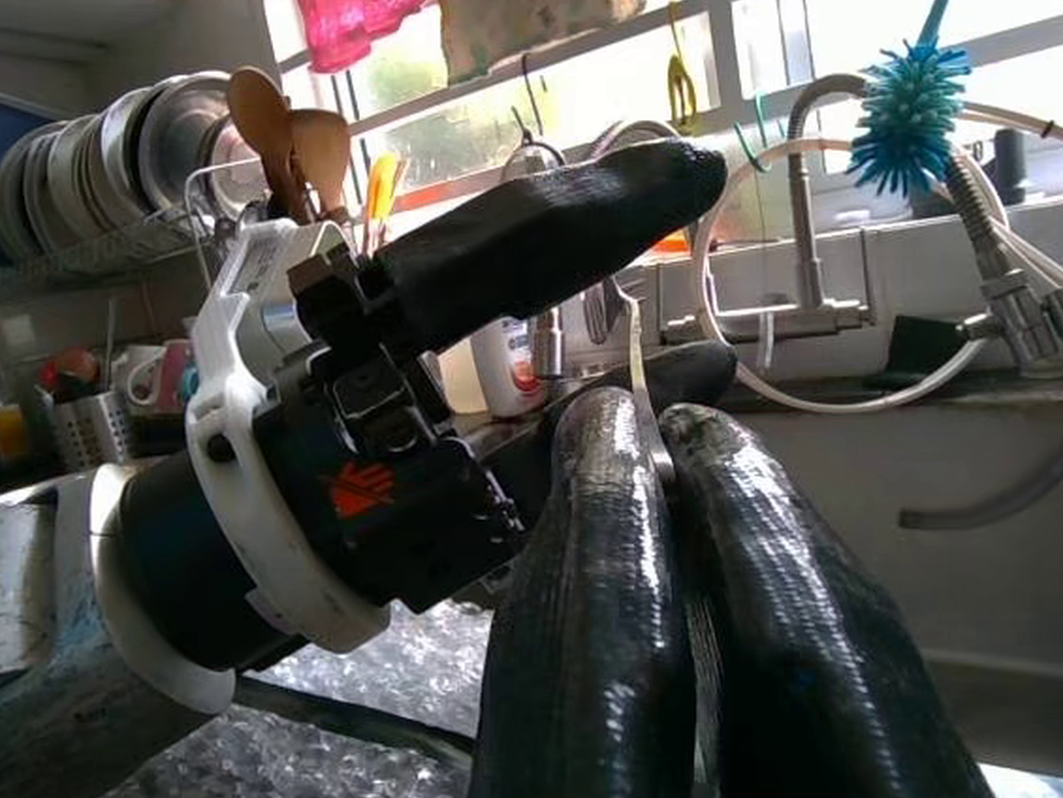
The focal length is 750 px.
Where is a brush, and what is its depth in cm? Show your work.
Location: (915, 89)
Edge pixels: (886, 57), (965, 75)
Span in pixels = √((965 − 886)² + (75 − 57)²) = 81 px
Physical span ≈ 4.6 cm
Depth = focal length × physical span / span in pixels = 750 × 4.6 / 81 = 42.6 cm
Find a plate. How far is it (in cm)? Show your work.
Location: (183, 117)
Edge pixels: (149, 200), (205, 72)
Span in pixels = √((205 − 149)² + (200 − 72)²) = 140 px
Physical span ≈ 15.7 cm
Depth = focal length × physical span / span in pixels = 750 × 15.7 / 140 = 84.1 cm
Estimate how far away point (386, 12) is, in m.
0.848
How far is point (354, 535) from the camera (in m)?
0.143
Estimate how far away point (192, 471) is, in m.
0.155
